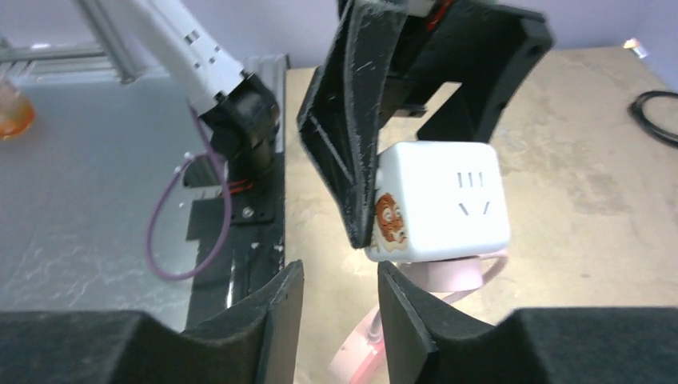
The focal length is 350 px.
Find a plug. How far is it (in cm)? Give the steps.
Location: (441, 220)
Endpoints: (375, 201), (504, 201)
Size in the image = 504 - 375 = 129 px
Actual size ~ 6.4 cm
Depth = focal length * actual size / size in the image = 350 * 6.4 / 129 = 17.4 cm
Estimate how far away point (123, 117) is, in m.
0.60
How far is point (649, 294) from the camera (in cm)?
40.8
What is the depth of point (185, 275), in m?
0.42
